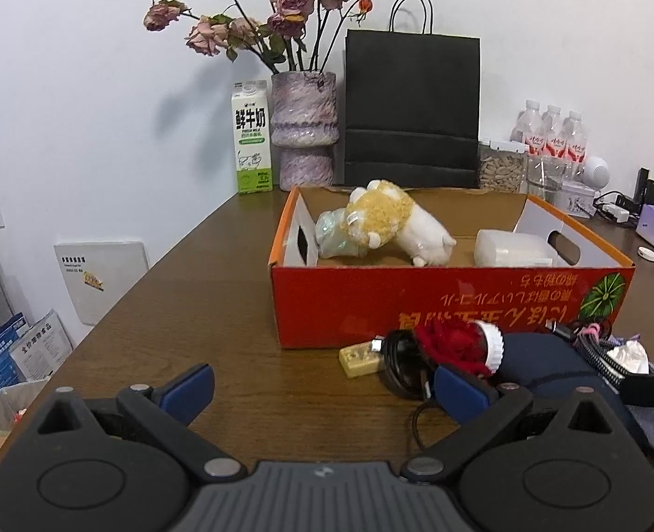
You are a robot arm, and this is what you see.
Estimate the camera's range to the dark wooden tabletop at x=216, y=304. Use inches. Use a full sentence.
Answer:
From the viewpoint of this photo, the dark wooden tabletop at x=216, y=304 is 12.9 inches away.
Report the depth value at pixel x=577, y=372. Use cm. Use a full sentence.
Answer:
From the lens, pixel x=577, y=372 is about 17.0 centimeters away.
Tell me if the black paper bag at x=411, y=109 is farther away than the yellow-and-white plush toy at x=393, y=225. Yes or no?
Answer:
yes
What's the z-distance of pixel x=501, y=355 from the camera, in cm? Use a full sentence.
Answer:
Pixel x=501, y=355 appears at a camera distance of 20.9 centimeters.
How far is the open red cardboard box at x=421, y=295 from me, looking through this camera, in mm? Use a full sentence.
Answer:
The depth of the open red cardboard box at x=421, y=295 is 236 millimeters.
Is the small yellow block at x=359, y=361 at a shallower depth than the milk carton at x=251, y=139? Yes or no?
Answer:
yes
